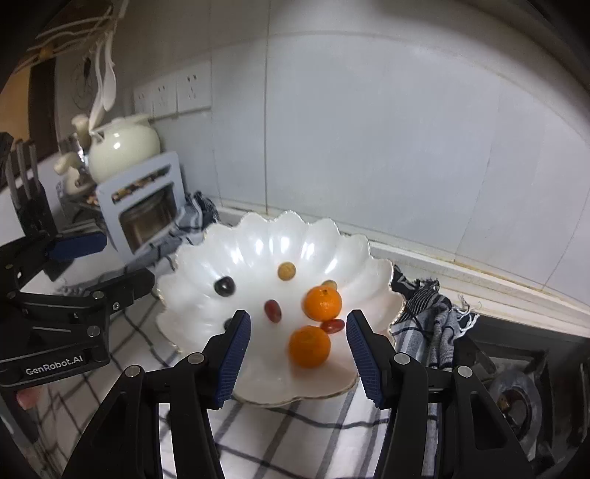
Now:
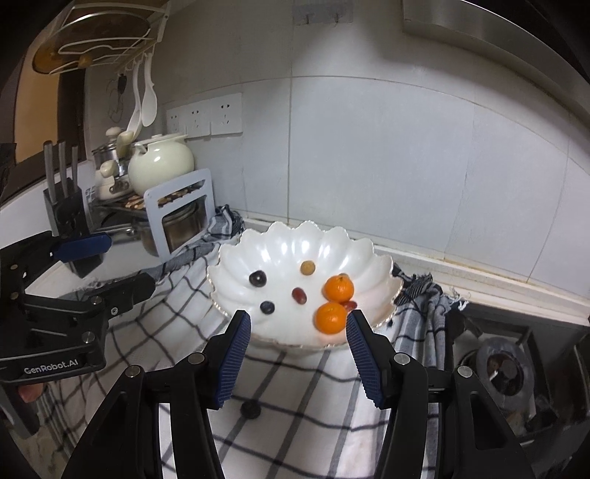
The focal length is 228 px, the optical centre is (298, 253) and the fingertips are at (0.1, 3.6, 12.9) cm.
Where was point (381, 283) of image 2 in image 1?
[377, 295]
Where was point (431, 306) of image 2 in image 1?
[438, 328]
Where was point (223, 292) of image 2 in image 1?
[177, 308]
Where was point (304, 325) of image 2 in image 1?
[276, 354]
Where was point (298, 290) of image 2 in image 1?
[271, 303]
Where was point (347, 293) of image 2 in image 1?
[332, 310]
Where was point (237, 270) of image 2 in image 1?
[200, 276]
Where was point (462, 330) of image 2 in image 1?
[473, 363]
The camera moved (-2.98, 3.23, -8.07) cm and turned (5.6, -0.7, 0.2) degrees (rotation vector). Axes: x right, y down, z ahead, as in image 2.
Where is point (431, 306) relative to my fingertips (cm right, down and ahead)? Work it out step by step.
Match in image 1: (438, 328)
Lens distortion: too large to triangulate
Estimated depth: about 29.8 cm
Right of the camera: about 20.4 cm
Down from the camera: about 8.2 cm
From the fingertips = (right, down, depth) - fingertips = (20.4, 8.2, 29.8) - (0.1, 3.6, 12.9) = (20.3, 4.6, 16.9) cm
Would the fingertips close on that exact spot? no
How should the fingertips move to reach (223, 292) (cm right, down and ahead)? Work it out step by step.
Match in image 1: (177, 308)
Lens distortion: too large to triangulate
Estimated depth: about 30.7 cm
Right of the camera: about -10.6 cm
Down from the camera: about 5.5 cm
From the fingertips = (right, down, depth) - fingertips = (-10.6, 5.5, 30.7) - (0.1, 3.6, 12.9) = (-10.7, 1.9, 17.8) cm
Would the fingertips close on that exact spot? no
